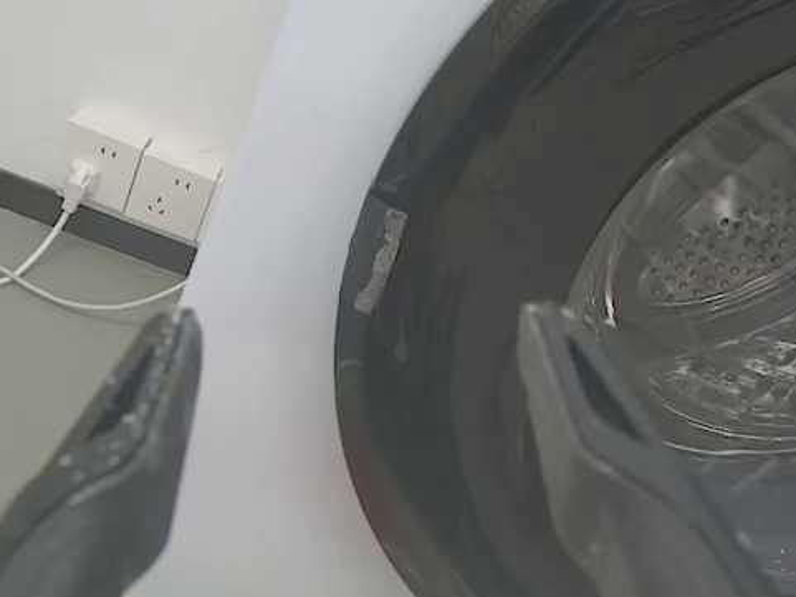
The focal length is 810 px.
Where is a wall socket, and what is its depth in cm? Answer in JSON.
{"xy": [174, 182], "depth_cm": 102.7}
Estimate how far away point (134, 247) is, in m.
1.078
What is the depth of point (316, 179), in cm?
34.0
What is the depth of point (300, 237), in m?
0.354
